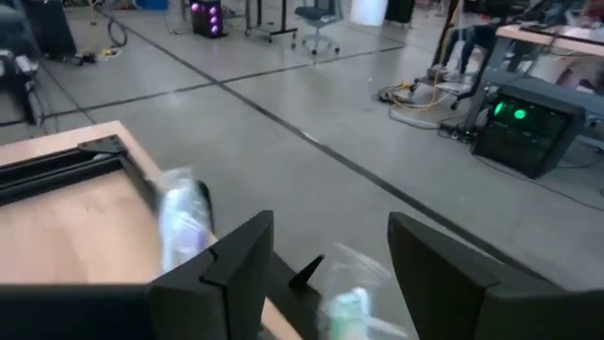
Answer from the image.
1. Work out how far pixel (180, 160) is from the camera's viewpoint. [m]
1.98
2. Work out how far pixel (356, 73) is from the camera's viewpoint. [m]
3.69
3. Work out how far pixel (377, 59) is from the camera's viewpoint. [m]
4.24
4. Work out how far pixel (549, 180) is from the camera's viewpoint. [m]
2.11
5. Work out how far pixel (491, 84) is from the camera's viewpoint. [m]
2.41
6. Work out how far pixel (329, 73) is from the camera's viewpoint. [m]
3.61
